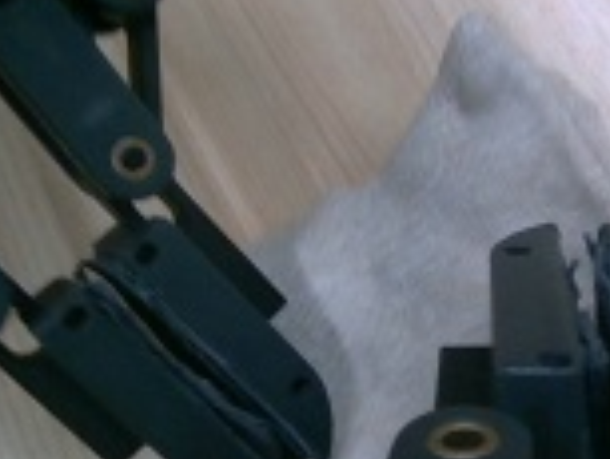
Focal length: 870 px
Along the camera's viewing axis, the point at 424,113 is 17 cm out.
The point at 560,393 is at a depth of 6 cm.
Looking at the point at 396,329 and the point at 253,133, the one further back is the point at 253,133.
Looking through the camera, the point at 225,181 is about 18 cm away.
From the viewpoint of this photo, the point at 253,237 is 17 cm away.
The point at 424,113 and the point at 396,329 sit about 5 cm from each other.
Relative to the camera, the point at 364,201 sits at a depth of 17 cm.
